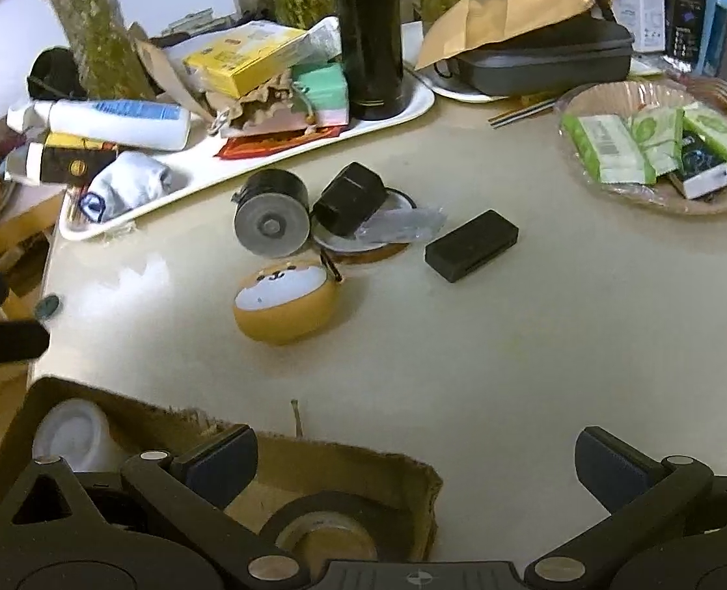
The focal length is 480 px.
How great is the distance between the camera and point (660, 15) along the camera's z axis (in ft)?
1.668

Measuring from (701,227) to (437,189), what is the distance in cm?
23.7

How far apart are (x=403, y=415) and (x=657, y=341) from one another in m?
0.175

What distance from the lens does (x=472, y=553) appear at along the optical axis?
0.717 feet

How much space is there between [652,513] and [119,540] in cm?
8.3

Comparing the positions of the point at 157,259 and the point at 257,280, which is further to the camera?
the point at 157,259

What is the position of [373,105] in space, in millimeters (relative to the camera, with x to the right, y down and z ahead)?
(8, -199, 486)

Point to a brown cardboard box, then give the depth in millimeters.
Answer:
(360, 466), 196 millimeters

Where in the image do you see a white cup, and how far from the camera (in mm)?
(71, 436), 218 mm

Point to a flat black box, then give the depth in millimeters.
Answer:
(472,246), 341 millimeters

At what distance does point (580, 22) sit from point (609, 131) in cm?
17.7

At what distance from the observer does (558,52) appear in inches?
16.93

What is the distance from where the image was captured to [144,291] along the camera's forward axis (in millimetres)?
383

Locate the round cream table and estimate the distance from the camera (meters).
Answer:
(556, 329), 0.301 meters

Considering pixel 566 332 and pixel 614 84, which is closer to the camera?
pixel 566 332

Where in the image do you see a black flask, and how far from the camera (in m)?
(368,4), 0.412 m

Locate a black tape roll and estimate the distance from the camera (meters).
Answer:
(328,524), 0.223 meters

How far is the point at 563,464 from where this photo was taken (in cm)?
24.1

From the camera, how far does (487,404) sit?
27.4 cm

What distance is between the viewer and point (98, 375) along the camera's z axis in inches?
13.02

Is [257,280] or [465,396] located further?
[257,280]

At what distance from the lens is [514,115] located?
1.573 feet

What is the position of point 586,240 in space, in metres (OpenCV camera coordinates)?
(0.173, -0.044, 0.350)
